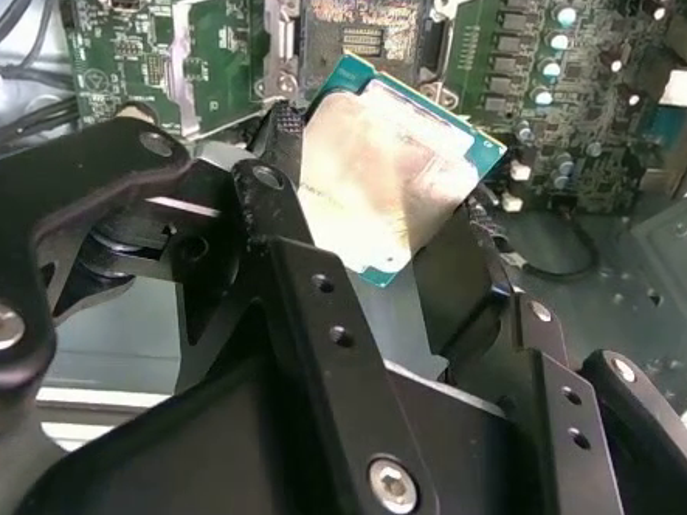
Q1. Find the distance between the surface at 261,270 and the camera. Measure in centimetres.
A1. 9.0

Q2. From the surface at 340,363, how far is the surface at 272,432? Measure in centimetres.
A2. 1.1

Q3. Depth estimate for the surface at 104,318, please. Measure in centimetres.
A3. 26.2

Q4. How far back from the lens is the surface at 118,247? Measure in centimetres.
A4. 10.1

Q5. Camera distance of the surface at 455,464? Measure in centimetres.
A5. 7.9

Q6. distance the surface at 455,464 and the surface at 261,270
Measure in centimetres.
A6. 3.7

